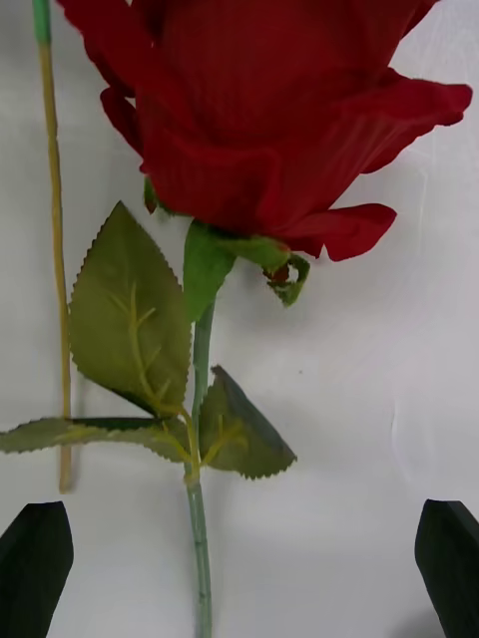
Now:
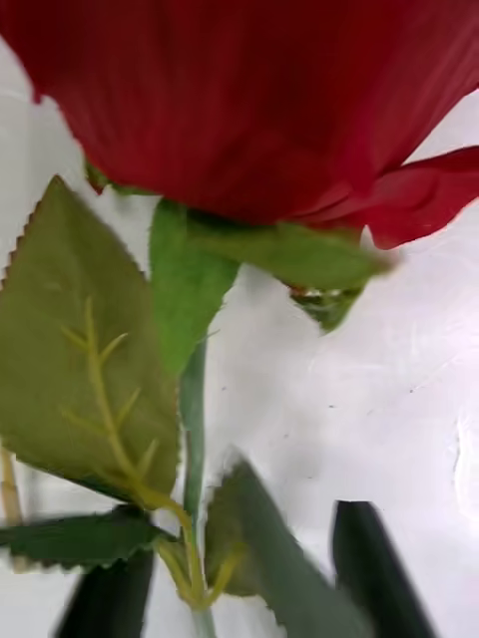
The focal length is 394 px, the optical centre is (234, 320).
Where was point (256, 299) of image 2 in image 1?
[251, 291]
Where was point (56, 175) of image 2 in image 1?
[120, 201]
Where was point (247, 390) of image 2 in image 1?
[241, 357]
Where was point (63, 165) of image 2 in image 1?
[127, 194]
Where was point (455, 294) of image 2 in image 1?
[388, 296]
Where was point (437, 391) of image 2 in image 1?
[376, 365]
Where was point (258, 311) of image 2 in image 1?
[252, 300]
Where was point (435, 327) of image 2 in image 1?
[375, 318]
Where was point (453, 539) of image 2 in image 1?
[390, 484]
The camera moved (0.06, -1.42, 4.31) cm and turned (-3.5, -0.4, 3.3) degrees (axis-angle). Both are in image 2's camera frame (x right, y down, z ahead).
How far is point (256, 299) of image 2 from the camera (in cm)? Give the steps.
In image 1: (251, 291)
Lens distortion: small
Without the rotation = (251, 291) rotated by (3.5, 0.4, -3.3) degrees = (251, 266)
Disparity in y = 266 − 299 = -33 px
Pixels from centre = 266 − 320 = -54 px
Depth = (focal length × move down − pixels from centre × move ahead) / disparity = (394 × (-1.42) − (-54) × 4.31) / (-33) = (-559.48 − (-232.74)) / (-33) = -326.74 / (-33) = 9.9 cm
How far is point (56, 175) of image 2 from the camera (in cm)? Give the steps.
In image 1: (120, 201)
Lens distortion: small
Without the rotation = (120, 201) rotated by (3.5, 0.4, -3.3) degrees = (113, 181)
Disparity in x = 113 − 56 = 57 px
Pixels from centre = 113 − 234 = -121 px
Depth = (focal length × move right − pixels from centre × move ahead) / disparity = (394 × 0.06 − (-121) × 4.31) / 57 = (23.64 − (-521.51)) / 57 = 545.15 / 57 = 9.6 cm
